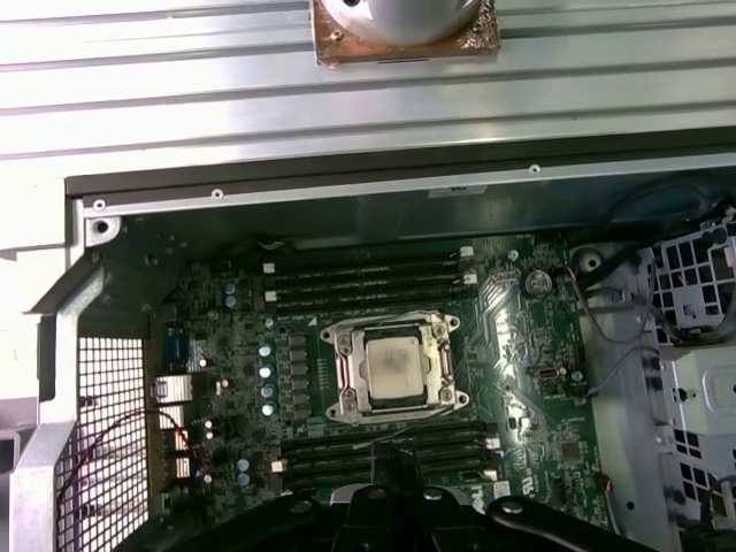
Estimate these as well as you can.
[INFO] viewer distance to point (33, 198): 19.1 cm
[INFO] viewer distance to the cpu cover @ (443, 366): 32.9 cm
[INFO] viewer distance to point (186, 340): 33.1 cm
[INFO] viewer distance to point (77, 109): 37.8 cm
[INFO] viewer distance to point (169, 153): 37.6 cm
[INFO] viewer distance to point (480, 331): 33.9 cm
